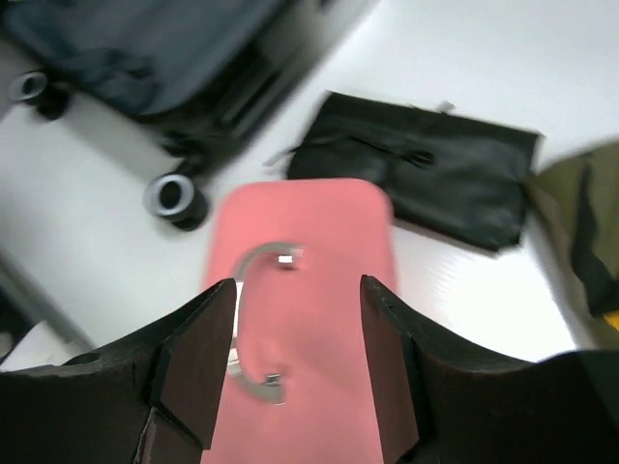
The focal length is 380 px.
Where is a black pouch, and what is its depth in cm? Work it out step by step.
Location: (452, 173)
Edge pixels: (301, 144), (524, 194)
Size in the image = sqrt((524 - 301)**2 + (194 - 144)**2) = 229 px
Actual size ~ 22.4 cm
Distance from the camera = focal length * actual size / size in the image = 380 * 22.4 / 229 = 37.2 cm
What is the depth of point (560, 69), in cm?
40.2
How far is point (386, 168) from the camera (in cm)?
38.2
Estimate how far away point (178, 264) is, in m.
0.427
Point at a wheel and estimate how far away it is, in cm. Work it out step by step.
Location: (175, 200)
Edge pixels: (150, 184), (206, 215)
Size in the image = sqrt((206 - 150)**2 + (215 - 184)**2) = 64 px
Actual size ~ 6.6 cm
Distance from the camera = focal length * actual size / size in the image = 380 * 6.6 / 64 = 39.2 cm
